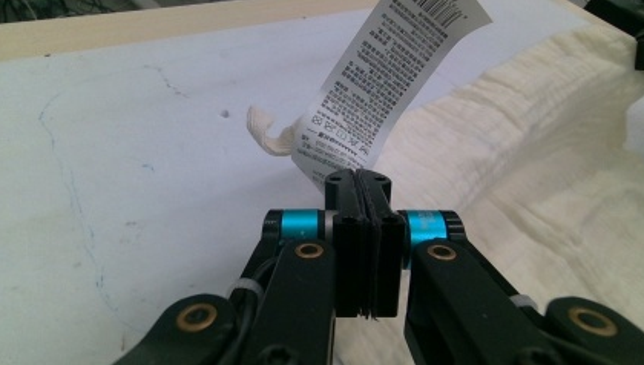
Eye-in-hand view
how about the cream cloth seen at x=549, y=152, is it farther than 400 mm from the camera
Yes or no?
no

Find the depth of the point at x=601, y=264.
I'd say 201 mm.

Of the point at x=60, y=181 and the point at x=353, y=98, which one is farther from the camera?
Probably the point at x=60, y=181.

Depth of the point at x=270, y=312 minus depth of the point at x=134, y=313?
-81 mm.

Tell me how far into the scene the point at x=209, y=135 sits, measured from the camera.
201 mm, roughly.

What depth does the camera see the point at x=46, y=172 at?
That's 166 mm.

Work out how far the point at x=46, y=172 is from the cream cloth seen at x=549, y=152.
Straight line: 318 mm.

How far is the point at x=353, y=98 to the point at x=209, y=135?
It comes to 104 mm.

